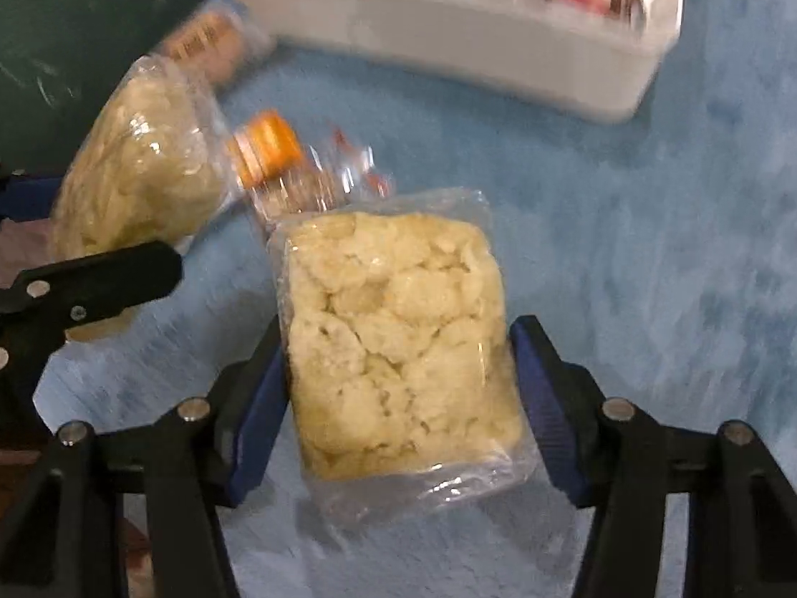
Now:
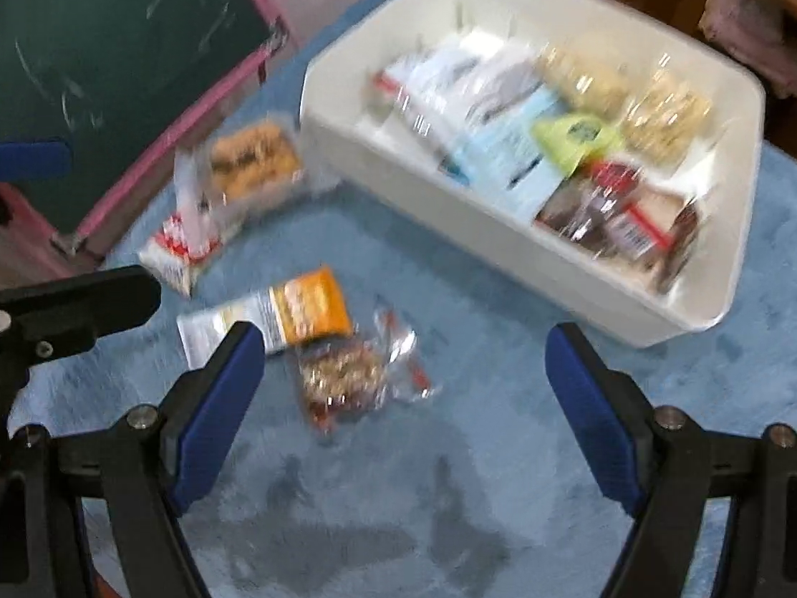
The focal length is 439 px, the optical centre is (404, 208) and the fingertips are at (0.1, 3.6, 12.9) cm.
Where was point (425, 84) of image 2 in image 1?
out of view
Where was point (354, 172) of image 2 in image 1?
[287, 21]
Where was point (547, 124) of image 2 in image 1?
out of view
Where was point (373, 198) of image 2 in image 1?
[310, 47]
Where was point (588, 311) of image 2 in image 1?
[540, 78]
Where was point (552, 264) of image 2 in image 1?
[487, 32]
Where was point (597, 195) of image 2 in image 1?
out of view
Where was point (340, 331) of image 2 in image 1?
[292, 161]
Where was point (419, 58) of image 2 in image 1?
out of view
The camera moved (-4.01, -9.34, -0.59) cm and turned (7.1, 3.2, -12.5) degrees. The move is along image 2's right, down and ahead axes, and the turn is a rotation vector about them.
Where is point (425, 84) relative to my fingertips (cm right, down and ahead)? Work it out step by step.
In image 1: out of view, so can't triangulate
Depth by eye ~ 33.8 cm
Right of the camera ~ 1.7 cm
Down from the camera ~ -9.8 cm
Offset = (right, down, depth) - fingertips = (1.7, -9.8, 33.8) - (0.1, 3.6, 12.9) = (1.6, -13.4, 20.9) cm
Between the fingers? no
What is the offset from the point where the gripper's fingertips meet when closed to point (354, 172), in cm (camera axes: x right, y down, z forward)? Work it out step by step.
In image 1: (287, 21)
Lens distortion: too large to triangulate
Depth by eye ~ 32.2 cm
Right of the camera = (x - centre x) * depth / focal length = (354 - 404) * 32.2 / 439 = -3.7 cm
Down from the camera = (y - centre y) * depth / focal length = (172 - 208) * 32.2 / 439 = -2.6 cm
Offset = (right, down, depth) - fingertips = (-3.7, -2.6, 32.2) - (0.1, 3.6, 12.9) = (-3.8, -6.2, 19.3) cm
Between the fingers? no
